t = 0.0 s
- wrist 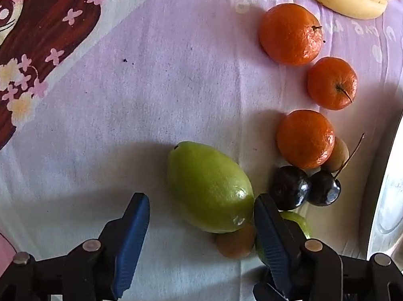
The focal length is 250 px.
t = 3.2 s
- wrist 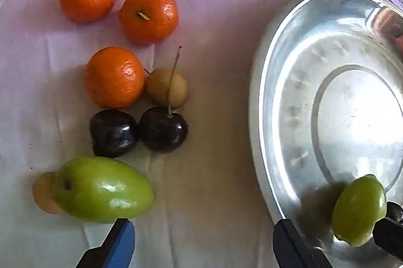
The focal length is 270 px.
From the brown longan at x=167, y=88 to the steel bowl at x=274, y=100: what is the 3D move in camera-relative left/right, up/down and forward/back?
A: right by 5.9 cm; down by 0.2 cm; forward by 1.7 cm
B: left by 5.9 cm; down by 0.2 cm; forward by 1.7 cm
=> A: right by 5.9 cm; down by 0.2 cm; forward by 1.7 cm
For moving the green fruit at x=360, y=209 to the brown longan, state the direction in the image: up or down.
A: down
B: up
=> B: up
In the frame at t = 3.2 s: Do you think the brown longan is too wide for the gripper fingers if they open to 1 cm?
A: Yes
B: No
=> A: Yes
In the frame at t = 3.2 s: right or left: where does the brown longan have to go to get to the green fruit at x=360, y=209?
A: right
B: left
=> A: right
